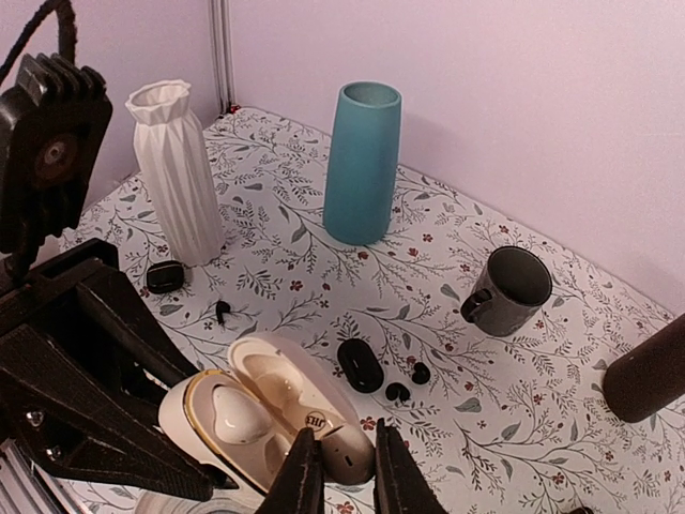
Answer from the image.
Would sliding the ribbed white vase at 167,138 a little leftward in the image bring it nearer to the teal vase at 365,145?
no
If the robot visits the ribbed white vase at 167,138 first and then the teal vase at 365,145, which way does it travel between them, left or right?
right
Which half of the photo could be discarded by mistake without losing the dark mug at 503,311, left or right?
left
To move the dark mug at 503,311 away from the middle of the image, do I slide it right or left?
right
